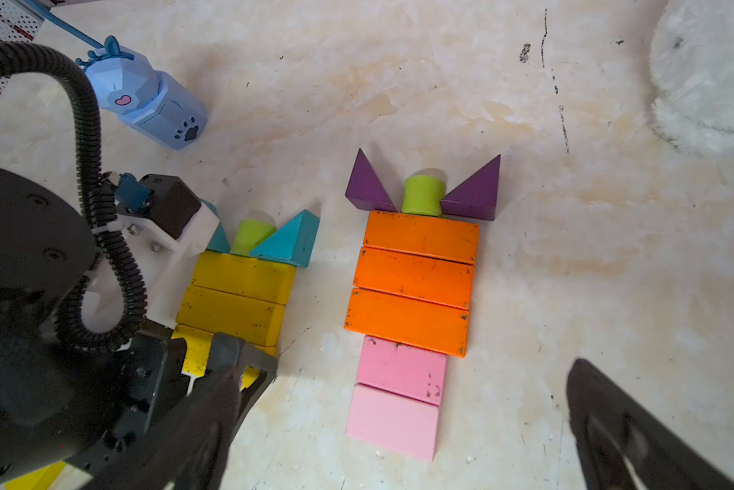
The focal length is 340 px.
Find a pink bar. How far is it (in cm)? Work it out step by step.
Position in the image: (399, 368)
Opposite edges: (361, 358), (443, 380)
Span in pixels = √((443 - 361)² + (380 - 358)²) = 85 px
Real span ≈ 5.9 cm
Distance from the camera = focal length · real span / span in pixels = 340 · 5.9 / 85 = 23.6 cm
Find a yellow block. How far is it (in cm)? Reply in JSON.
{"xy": [249, 277], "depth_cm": 28.0}
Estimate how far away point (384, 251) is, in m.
0.263
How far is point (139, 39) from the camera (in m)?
0.461
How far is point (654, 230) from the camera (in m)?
0.239
